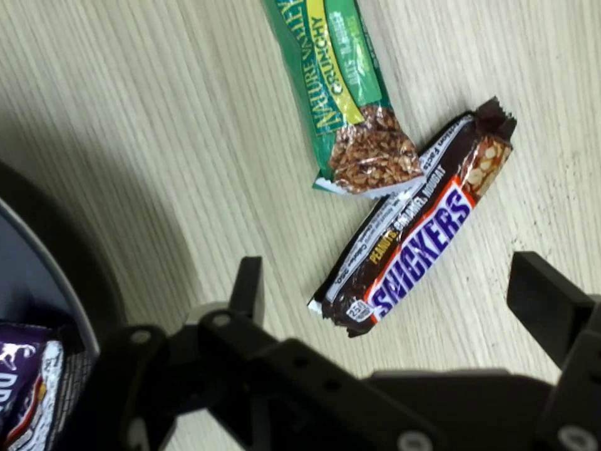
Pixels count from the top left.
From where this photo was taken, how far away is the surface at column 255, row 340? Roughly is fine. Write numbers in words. one hundred three millimetres
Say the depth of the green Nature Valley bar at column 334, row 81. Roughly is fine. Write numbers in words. two hundred eight millimetres
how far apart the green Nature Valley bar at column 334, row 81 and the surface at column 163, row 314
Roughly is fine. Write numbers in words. one hundred sixty-five millimetres
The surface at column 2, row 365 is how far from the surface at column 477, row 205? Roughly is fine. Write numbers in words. two hundred seventy-one millimetres
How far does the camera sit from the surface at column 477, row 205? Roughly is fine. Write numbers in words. two hundred forty-four millimetres
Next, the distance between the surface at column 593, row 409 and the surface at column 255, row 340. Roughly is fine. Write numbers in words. sixty-four millimetres
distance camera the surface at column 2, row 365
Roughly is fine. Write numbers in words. two hundred fifty millimetres
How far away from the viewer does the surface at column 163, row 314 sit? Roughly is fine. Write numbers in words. two hundred seventy-one millimetres
